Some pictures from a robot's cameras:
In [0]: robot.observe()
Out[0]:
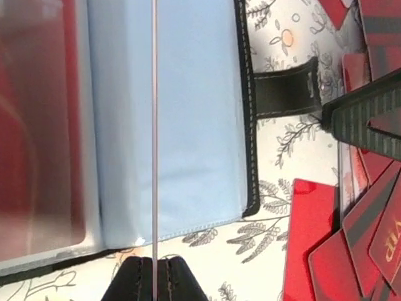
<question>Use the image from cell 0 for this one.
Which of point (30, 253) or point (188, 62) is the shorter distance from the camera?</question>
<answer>The nearer one is point (30, 253).</answer>
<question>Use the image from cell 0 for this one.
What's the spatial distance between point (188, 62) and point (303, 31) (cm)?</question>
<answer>Looks like 9.5 cm.</answer>
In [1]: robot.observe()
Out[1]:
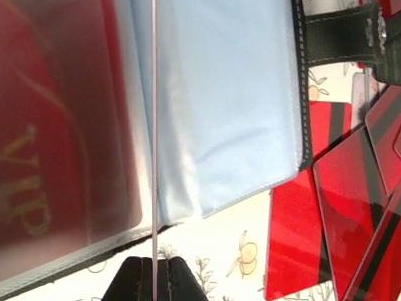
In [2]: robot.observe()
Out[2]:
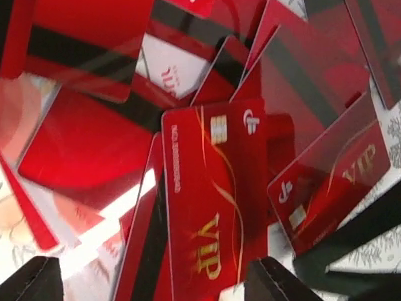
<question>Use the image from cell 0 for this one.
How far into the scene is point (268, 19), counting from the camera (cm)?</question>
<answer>Around 21.1 cm.</answer>
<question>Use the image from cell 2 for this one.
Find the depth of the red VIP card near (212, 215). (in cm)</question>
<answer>19.3 cm.</answer>
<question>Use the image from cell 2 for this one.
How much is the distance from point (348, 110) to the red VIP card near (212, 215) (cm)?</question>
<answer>approx 10.0 cm</answer>
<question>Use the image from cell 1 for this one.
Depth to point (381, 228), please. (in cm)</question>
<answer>Roughly 24.6 cm from the viewpoint.</answer>
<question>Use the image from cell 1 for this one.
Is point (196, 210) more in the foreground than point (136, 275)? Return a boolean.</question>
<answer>false</answer>
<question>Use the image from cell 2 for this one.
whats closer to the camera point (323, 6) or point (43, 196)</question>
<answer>I'd say point (43, 196).</answer>
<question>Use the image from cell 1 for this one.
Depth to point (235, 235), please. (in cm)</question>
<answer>Estimated at 17.4 cm.</answer>
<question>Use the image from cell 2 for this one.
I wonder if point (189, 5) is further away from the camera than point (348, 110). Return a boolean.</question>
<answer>false</answer>
